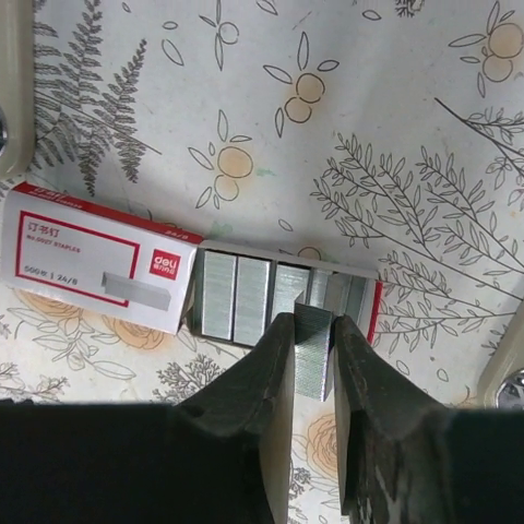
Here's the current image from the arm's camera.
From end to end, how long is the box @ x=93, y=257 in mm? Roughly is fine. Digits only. 68
